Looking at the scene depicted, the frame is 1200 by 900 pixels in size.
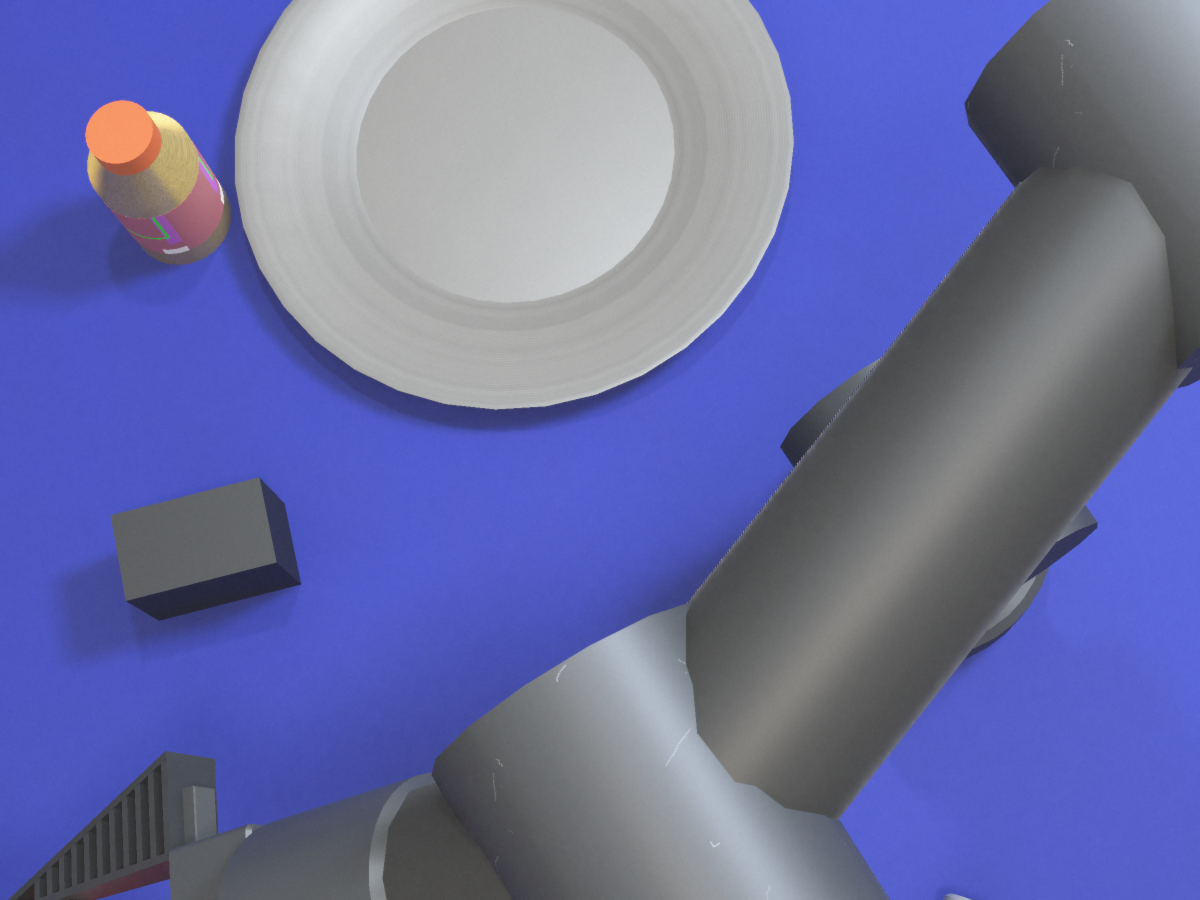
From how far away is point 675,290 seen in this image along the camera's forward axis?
892mm

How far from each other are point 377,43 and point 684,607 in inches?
20.16

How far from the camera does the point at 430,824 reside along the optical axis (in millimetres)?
525

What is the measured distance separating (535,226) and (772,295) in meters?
0.118

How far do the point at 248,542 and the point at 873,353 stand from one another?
0.299 m

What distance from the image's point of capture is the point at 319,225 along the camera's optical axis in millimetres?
915

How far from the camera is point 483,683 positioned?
862 mm

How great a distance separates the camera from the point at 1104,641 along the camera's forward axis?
84.8 cm

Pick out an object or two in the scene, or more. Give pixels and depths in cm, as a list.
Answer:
- block [205,549]: 83.6 cm

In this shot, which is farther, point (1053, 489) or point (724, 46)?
point (724, 46)

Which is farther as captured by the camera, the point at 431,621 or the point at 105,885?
the point at 431,621

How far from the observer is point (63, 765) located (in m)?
0.866

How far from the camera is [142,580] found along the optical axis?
83.4 centimetres

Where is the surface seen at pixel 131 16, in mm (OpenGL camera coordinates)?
(-236, 219, -963)

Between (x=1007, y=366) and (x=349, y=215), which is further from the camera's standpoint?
(x=349, y=215)

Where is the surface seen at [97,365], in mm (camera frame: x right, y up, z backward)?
(-241, 41, -915)

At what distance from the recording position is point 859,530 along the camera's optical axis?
0.488m

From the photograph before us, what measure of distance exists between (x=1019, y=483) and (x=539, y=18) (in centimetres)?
52.4
